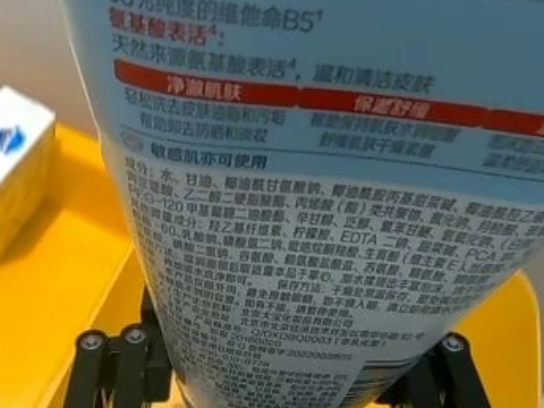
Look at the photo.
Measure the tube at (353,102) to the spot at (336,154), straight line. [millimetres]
roughly 8 mm
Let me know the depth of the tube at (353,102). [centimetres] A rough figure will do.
roughly 6 cm
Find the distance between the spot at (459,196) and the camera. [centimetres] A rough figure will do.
roughly 7 cm
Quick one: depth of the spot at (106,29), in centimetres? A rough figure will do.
roughly 6 cm
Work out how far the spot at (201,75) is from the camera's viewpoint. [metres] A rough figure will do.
roughly 0.06 m
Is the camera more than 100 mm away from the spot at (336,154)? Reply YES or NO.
NO
